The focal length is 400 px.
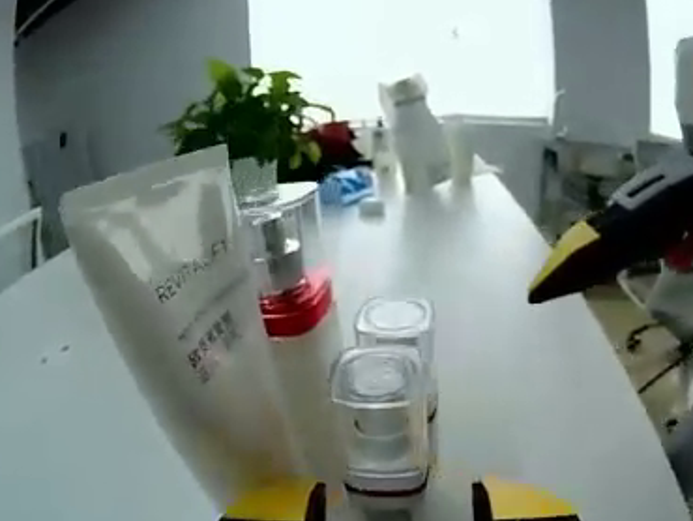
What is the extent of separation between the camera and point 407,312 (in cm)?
14.1

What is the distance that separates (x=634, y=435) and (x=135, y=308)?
0.28 meters

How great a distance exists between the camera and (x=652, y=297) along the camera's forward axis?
0.94 metres

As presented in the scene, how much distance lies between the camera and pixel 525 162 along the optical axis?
2045 millimetres

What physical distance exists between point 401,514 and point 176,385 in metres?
0.09

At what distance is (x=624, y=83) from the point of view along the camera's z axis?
171.9cm

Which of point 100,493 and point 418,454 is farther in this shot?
point 100,493

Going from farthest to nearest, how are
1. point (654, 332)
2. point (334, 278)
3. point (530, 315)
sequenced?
point (654, 332) → point (334, 278) → point (530, 315)

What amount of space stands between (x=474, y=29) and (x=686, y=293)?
5.689 ft

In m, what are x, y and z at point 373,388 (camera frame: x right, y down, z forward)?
(0.007, 0.036, 0.107)

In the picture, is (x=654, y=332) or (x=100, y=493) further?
(x=654, y=332)

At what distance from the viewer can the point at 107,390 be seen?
307mm

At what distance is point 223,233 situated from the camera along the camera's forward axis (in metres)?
0.11

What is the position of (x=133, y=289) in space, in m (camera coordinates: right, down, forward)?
(-0.044, 0.005, 0.073)

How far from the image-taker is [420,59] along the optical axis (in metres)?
2.01

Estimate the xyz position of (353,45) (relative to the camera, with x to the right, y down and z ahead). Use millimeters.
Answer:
(10, -1235, 2039)

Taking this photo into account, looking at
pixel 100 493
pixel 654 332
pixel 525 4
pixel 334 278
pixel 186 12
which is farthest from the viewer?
pixel 186 12

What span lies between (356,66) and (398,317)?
7.399 ft

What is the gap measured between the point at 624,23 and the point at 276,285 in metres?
2.58

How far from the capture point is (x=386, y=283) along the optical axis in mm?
449

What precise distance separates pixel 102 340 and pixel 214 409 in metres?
0.41

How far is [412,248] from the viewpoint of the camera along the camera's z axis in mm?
554
